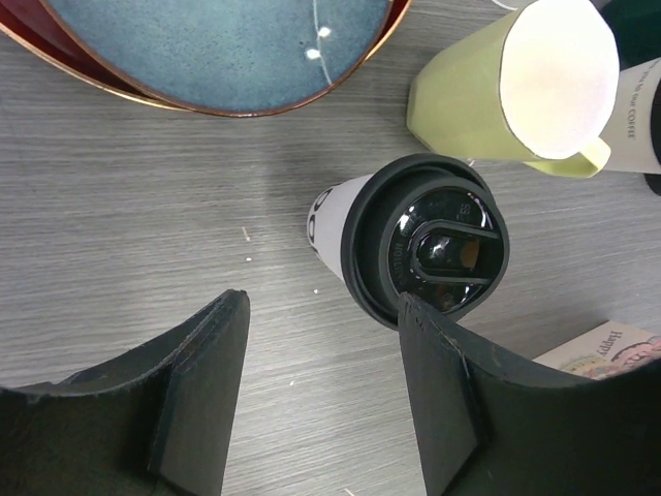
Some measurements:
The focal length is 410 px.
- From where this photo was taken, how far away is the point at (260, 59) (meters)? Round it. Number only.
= 0.24
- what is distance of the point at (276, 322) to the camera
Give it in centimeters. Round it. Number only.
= 30
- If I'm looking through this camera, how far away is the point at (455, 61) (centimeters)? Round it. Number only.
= 23
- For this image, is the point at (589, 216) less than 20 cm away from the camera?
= no
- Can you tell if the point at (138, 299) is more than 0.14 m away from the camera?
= yes
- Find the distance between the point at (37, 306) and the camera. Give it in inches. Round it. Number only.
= 10
